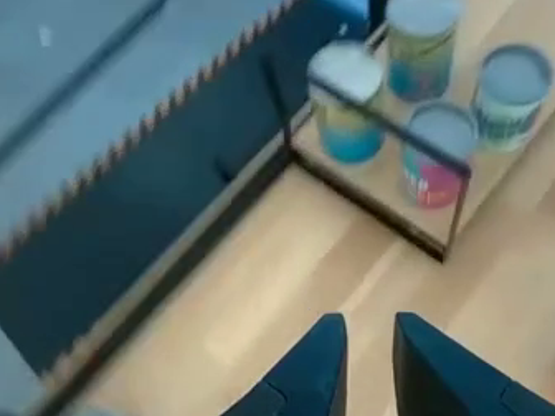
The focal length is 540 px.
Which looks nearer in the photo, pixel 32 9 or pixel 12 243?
pixel 12 243

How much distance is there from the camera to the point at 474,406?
0.064m

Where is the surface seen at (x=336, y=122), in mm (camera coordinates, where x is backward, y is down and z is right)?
(-494, -77, 55)

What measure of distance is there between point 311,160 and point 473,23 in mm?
244

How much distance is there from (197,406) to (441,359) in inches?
18.52

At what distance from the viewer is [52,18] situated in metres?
2.118

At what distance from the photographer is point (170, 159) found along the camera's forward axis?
1690 mm

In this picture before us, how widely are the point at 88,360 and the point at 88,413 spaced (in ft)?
0.239

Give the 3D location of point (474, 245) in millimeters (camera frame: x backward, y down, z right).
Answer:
(-529, 38, 201)

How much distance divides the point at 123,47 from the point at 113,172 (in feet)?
1.777

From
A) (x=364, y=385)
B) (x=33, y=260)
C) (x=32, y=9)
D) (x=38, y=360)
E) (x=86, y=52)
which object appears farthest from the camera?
(x=32, y=9)

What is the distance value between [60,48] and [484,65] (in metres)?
1.894

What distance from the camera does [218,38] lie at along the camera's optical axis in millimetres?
1930

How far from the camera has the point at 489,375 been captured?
7.3 cm

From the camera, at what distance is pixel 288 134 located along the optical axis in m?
0.578

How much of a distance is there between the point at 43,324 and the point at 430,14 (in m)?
1.378

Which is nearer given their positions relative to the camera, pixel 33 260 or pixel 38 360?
pixel 38 360

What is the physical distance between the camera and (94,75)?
6.393ft

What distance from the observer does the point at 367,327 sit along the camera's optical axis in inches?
20.14

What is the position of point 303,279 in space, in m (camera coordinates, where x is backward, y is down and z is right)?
(-0.545, 0.074, 0.027)

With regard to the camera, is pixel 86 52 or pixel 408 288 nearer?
pixel 408 288

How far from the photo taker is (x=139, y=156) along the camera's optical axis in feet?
5.635

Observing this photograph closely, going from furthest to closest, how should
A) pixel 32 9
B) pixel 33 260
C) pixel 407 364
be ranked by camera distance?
pixel 32 9 > pixel 33 260 > pixel 407 364
